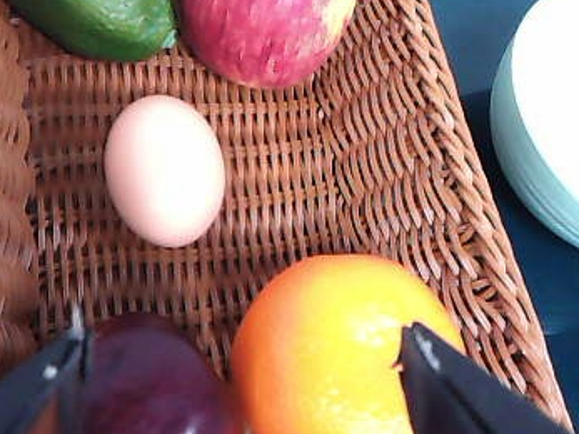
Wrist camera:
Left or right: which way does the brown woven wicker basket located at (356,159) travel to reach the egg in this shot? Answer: Left.
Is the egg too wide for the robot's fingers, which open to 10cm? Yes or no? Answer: No.
